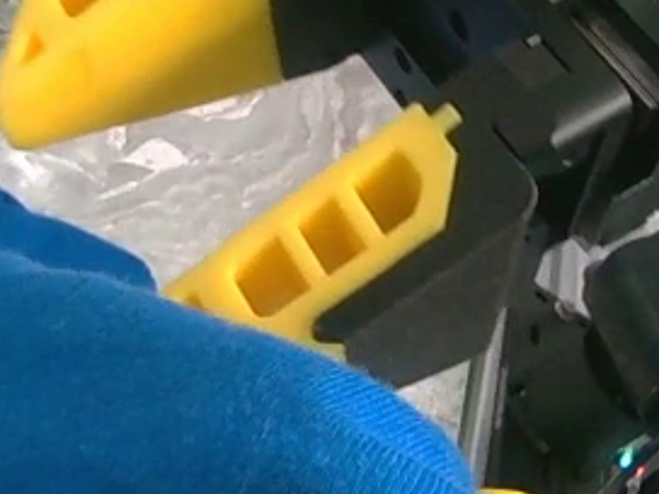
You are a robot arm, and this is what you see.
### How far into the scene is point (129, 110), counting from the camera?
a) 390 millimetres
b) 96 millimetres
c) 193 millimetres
c

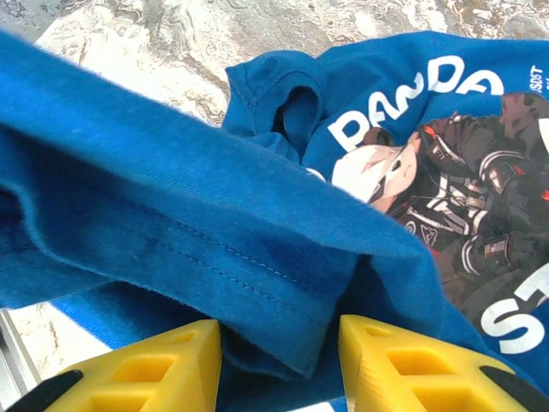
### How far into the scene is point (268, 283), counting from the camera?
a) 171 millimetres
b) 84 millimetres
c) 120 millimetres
b

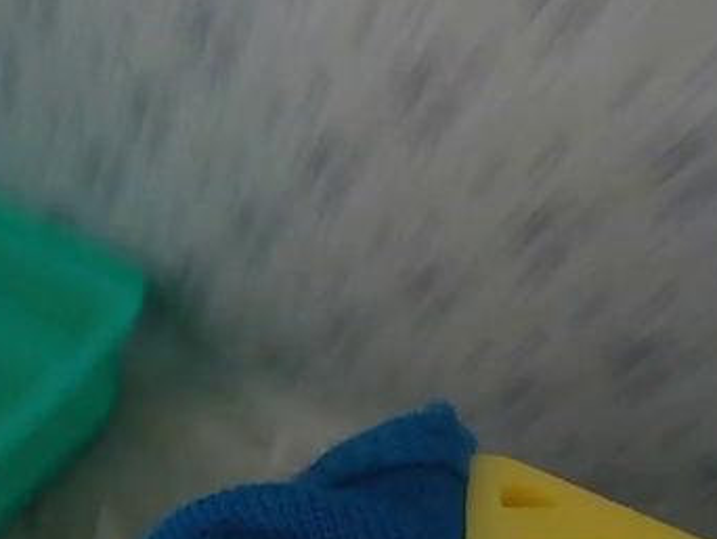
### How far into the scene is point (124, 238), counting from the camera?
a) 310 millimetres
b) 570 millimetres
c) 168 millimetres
b

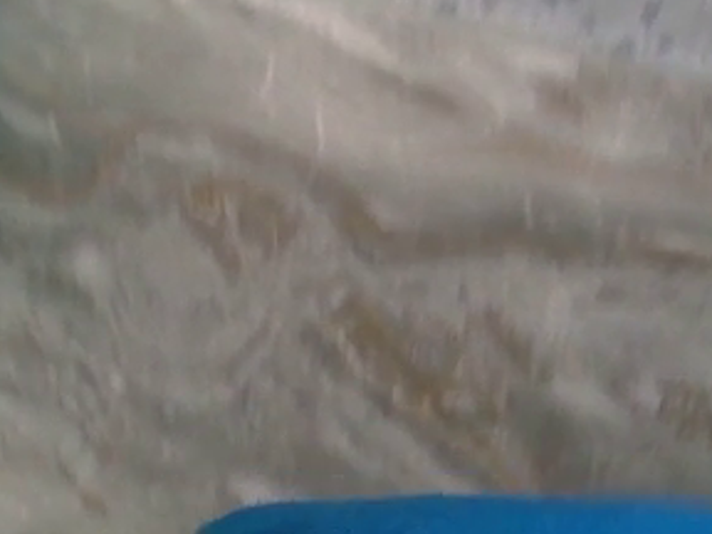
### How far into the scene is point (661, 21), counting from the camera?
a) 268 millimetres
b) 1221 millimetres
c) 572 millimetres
c

